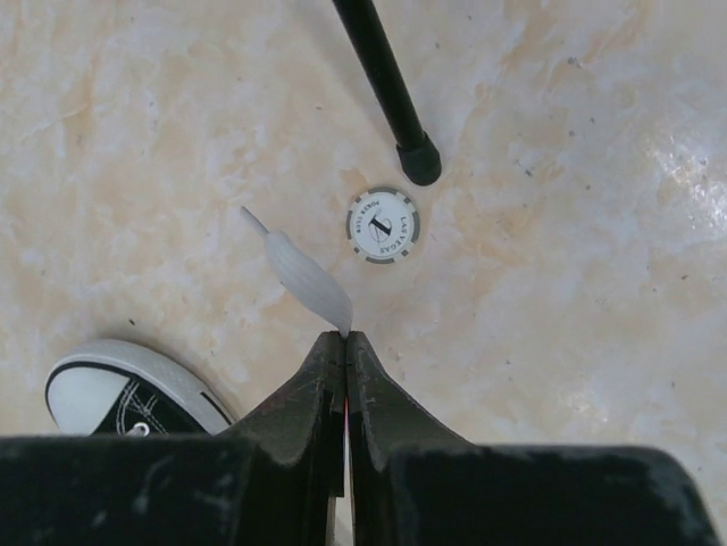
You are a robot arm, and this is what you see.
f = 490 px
Is the distance from the camera to the spot at (452, 415) smaller than the distance from the camera to the spot at (583, 46)? Yes or no?
Answer:
No.
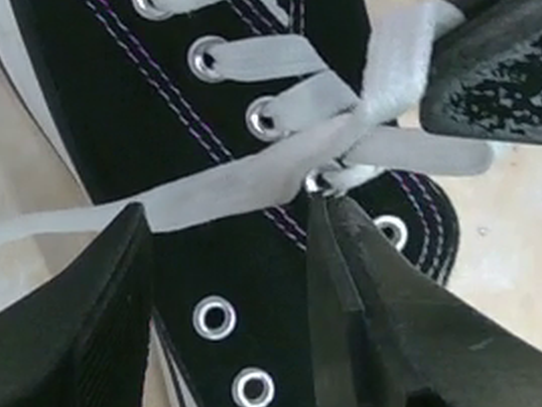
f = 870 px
Is the distance from the camera to the spot at (180, 236) smaller than the distance from the camera to the spot at (468, 99)? Yes or no?
Answer:
No.
